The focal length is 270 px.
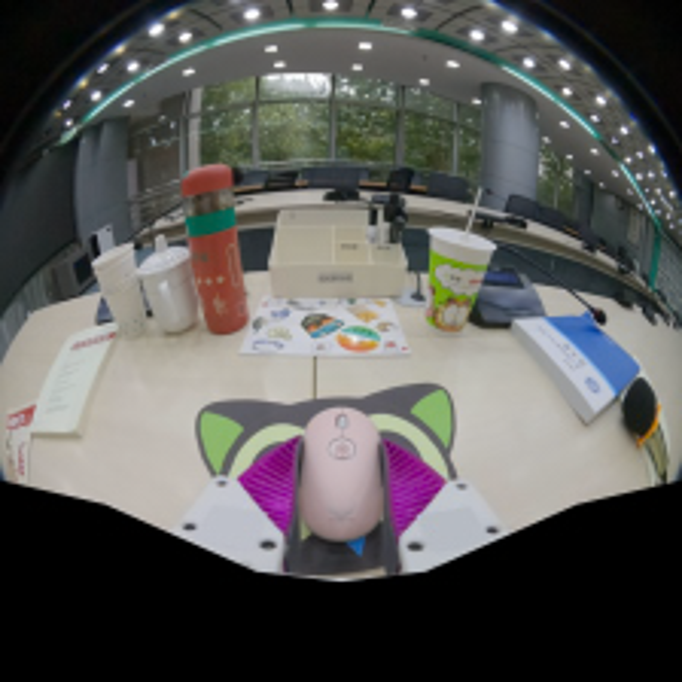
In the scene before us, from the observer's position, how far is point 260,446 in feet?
0.69

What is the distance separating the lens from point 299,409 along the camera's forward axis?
0.809 feet

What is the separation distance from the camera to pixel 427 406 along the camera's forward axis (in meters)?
0.25

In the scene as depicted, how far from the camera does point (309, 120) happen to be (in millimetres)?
3449

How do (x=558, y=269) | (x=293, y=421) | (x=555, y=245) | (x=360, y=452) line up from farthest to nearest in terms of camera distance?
(x=558, y=269)
(x=555, y=245)
(x=293, y=421)
(x=360, y=452)

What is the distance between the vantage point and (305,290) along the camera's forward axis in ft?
1.37

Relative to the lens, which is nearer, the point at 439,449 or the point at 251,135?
the point at 439,449

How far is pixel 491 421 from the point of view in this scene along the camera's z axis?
0.768ft

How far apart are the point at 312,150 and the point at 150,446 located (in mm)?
5050

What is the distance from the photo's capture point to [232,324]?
339 millimetres

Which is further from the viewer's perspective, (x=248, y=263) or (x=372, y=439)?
(x=248, y=263)

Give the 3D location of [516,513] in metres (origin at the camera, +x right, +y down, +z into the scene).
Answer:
(0.149, 0.148, 0.150)

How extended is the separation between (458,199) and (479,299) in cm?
278.5

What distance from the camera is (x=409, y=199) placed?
164.6cm

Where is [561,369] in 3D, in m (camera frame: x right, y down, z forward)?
(0.292, 0.039, 0.259)

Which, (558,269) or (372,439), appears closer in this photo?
(372,439)

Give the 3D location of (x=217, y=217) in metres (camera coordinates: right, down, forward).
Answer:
(-0.143, -0.142, 0.261)

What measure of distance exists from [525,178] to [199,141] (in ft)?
17.80

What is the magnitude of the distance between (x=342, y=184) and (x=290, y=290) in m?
2.22

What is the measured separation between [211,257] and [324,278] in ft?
0.60

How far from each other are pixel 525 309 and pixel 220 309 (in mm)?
478

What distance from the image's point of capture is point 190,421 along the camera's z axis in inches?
8.89

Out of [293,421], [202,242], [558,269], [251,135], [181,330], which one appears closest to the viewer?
[293,421]
